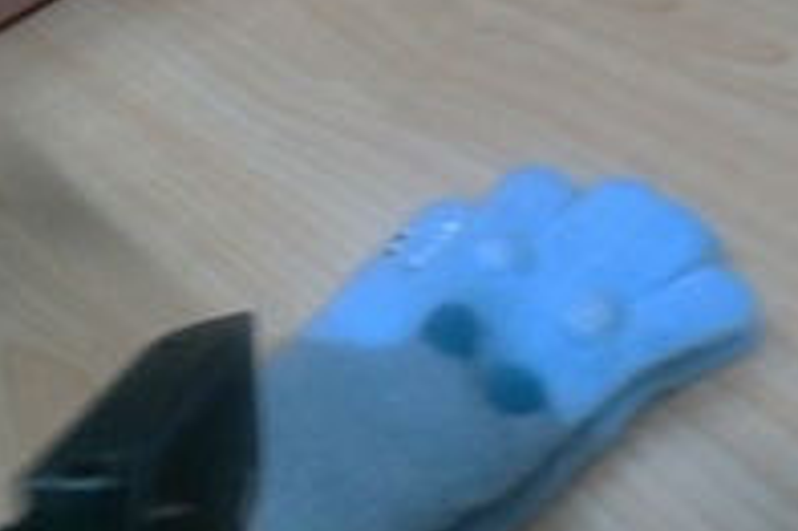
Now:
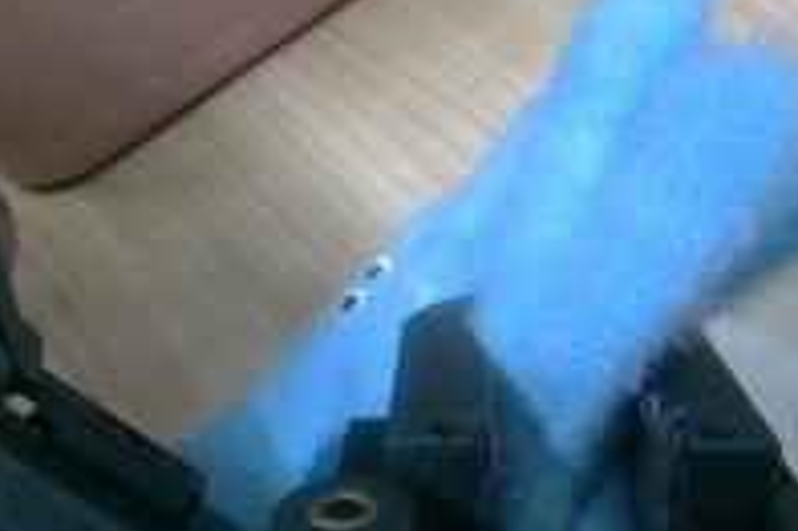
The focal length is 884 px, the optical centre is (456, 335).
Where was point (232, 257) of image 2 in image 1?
[51, 125]
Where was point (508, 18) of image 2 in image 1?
out of view
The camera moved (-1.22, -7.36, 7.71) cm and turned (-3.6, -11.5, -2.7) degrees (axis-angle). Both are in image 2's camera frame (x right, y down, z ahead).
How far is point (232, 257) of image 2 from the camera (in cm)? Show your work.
In image 1: (51, 125)
Lens distortion: small
With the camera's turn undone = (51, 125) rotated by (3.6, 11.5, 2.7) degrees = (256, 67)
Shift in y = 67 - 257 = -190 px
Pixels from centre = 67 - 335 = -268 px
Depth = (focal length * move down - pixels from centre * move ahead) / shift = (884 * (-7.36) - (-268) * 7.71) / (-190) = (-6506.24 - (-2066.28)) / (-190) = -4439.96 / (-190) = 23.4 cm
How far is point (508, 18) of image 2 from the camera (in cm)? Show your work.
In image 1: out of view, so can't triangulate
Depth by eye ~ 25.4 cm
